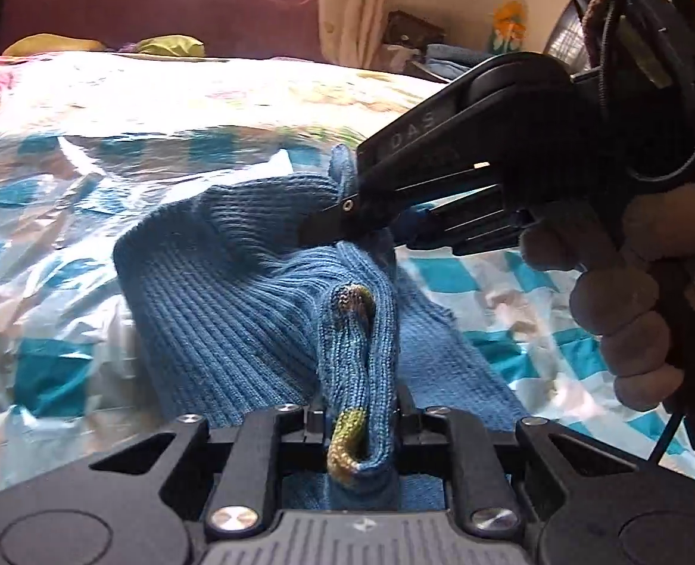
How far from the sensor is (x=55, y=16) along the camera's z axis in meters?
1.47

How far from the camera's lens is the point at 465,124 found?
0.417 ft

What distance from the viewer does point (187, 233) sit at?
0.23 metres

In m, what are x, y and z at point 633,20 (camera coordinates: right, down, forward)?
(0.089, -0.083, 0.100)

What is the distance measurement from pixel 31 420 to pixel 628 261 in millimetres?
305

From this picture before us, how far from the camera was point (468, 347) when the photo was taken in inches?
11.36

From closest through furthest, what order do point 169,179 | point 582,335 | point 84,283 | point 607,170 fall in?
point 607,170 < point 84,283 < point 582,335 < point 169,179

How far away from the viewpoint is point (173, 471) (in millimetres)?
71

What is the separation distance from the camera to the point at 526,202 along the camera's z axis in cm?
15.4

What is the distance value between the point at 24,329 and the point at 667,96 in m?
0.36

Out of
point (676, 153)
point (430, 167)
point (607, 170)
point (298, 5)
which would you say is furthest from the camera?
point (298, 5)

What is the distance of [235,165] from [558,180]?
1.404ft

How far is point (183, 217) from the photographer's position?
0.770 feet

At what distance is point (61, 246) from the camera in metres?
0.32

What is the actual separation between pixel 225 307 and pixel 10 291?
210 mm

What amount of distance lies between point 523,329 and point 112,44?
6.845 feet

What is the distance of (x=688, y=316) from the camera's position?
0.359 feet

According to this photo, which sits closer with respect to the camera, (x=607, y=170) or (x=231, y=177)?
(x=607, y=170)

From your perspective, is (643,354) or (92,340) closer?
(643,354)

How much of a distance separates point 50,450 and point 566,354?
1.328ft

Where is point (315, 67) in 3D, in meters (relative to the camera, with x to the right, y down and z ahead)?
(-0.092, -0.589, 1.119)

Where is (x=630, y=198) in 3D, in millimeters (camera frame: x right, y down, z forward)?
(90, -27, 119)

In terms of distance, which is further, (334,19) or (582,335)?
(334,19)
